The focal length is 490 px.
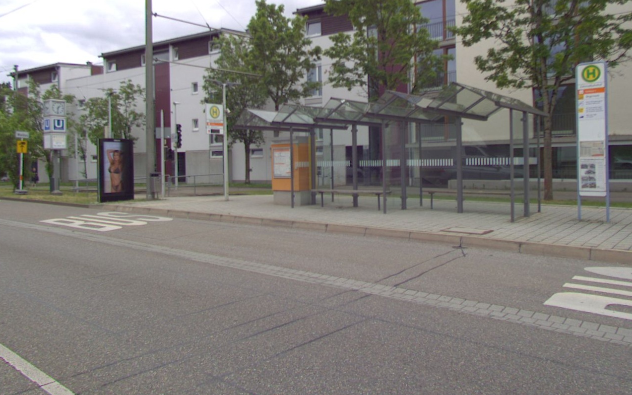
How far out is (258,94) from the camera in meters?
30.7

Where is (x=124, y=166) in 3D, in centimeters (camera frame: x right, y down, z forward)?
(-745, -117, 1903)

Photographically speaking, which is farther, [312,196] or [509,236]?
[312,196]

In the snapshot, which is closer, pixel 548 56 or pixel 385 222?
pixel 385 222

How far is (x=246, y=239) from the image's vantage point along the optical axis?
10.2 m

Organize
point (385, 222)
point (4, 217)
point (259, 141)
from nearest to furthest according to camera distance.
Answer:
point (385, 222) < point (4, 217) < point (259, 141)

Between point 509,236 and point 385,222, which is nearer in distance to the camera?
point 509,236

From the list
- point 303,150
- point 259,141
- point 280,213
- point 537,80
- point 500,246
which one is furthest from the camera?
point 259,141

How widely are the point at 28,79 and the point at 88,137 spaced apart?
34.7ft

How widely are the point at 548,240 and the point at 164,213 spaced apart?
10372 mm

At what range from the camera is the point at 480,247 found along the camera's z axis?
27.7ft

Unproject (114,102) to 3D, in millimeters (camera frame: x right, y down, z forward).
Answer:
(-15506, -7045, 37289)

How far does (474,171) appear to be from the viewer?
25.0 meters

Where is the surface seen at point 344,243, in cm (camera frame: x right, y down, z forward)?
(53, 83, 940)

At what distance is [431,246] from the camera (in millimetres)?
8784

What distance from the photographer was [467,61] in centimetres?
2577

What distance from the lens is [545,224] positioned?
31.9ft

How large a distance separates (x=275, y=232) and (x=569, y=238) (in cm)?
564

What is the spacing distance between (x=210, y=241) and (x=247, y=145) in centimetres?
2199

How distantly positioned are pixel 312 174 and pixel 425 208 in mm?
3448

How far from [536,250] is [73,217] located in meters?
13.3

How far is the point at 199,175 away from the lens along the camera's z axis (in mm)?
36900

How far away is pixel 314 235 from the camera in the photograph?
1033 cm
